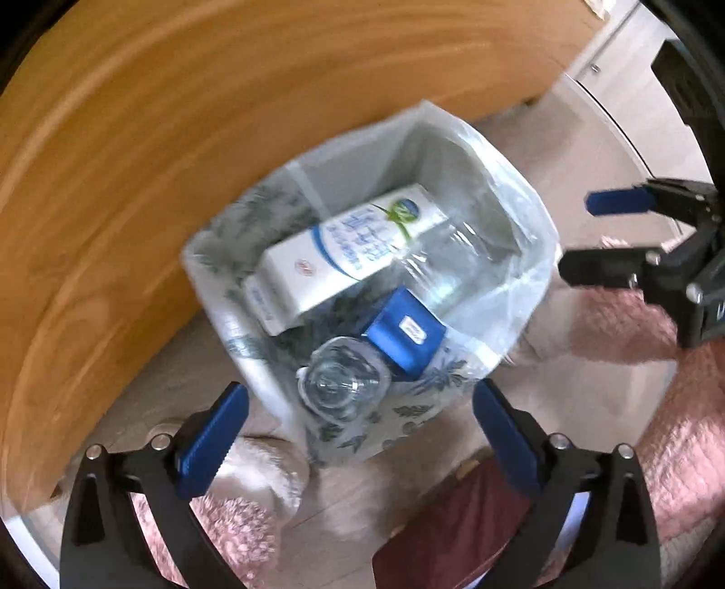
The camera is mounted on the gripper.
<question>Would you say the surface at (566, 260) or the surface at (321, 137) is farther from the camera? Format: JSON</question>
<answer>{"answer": "surface at (321, 137)"}</answer>
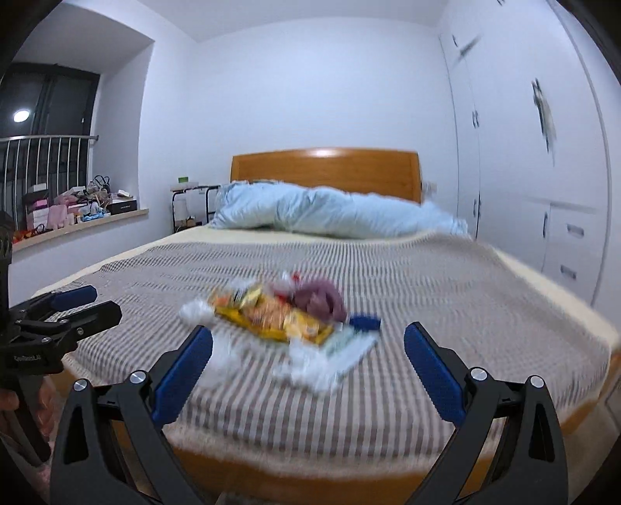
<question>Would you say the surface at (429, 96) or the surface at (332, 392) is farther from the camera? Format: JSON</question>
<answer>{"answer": "surface at (429, 96)"}</answer>
